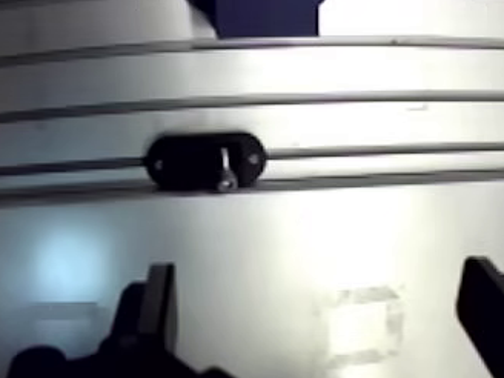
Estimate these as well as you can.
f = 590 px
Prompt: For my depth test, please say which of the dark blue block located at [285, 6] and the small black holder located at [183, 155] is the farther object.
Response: the small black holder

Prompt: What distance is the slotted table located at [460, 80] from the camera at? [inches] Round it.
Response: 20 inches

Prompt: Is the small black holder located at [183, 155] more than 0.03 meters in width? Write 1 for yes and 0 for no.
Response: 1

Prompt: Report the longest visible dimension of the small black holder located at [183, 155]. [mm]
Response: 109 millimeters

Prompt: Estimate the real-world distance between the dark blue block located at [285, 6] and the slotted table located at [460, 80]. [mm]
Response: 201 millimeters

